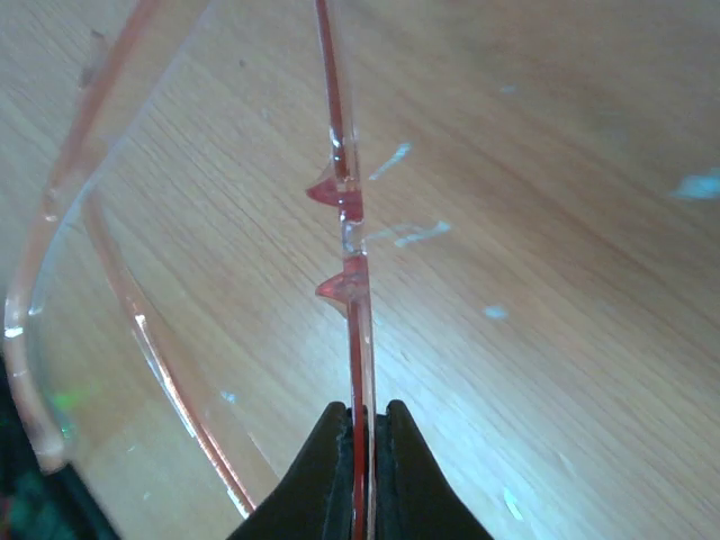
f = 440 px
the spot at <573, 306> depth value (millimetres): 142
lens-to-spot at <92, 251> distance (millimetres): 243
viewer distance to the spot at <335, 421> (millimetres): 78
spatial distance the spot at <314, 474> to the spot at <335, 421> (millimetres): 17
